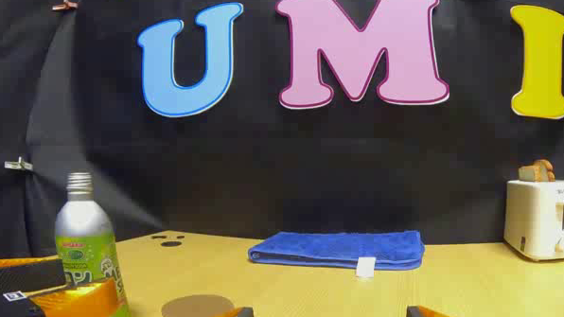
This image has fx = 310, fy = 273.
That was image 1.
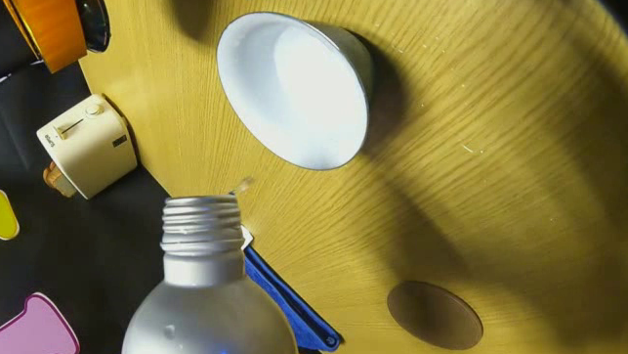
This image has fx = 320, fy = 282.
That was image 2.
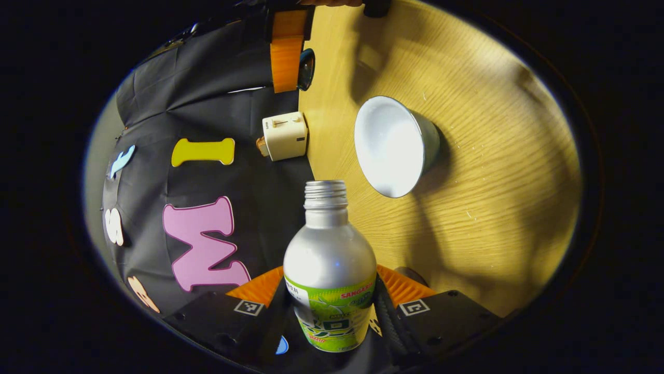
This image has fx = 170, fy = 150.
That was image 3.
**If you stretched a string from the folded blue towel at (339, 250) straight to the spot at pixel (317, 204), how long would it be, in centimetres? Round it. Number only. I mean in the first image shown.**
16

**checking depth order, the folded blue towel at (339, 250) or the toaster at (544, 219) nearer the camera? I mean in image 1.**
toaster

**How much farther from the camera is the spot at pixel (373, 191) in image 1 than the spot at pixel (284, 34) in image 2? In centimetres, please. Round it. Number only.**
57

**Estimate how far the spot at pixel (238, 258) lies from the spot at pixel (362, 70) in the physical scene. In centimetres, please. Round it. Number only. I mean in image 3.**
63

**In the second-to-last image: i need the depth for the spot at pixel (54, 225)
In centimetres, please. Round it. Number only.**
48

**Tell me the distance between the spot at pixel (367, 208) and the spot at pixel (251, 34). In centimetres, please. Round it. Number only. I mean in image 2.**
15

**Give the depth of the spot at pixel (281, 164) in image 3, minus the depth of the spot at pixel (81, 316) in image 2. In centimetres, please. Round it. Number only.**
31

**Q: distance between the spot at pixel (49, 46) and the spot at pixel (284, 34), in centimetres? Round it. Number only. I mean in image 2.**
11

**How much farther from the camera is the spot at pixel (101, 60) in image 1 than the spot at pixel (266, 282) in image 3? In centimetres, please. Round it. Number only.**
77

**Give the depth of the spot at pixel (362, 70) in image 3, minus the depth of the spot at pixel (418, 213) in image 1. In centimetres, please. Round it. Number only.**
-50

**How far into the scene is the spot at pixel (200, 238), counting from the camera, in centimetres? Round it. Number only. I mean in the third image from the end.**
83

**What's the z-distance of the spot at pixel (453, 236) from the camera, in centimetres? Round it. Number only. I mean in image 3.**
11

